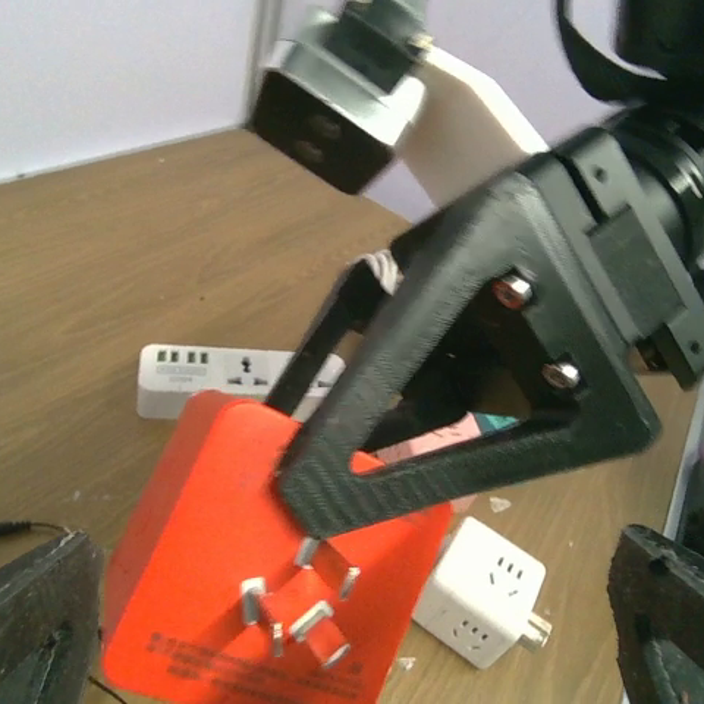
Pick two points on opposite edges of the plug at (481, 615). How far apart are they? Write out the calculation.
Actual size ≈ 7.2 cm
Endpoints: (457, 652), (524, 552)
Apparent size = sqrt((524 - 457)^2 + (652 - 552)^2) = 120 px
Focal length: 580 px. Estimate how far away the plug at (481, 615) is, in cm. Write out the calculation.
Distance from the camera = focal length * actual size / apparent size = 580 * 7.2 / 120 = 34.8 cm
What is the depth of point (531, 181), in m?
0.11
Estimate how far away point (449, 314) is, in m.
0.11
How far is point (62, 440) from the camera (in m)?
0.39
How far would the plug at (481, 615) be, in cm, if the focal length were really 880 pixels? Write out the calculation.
Distance from the camera = focal length * actual size / apparent size = 880 * 7.2 / 120 = 52.8 cm
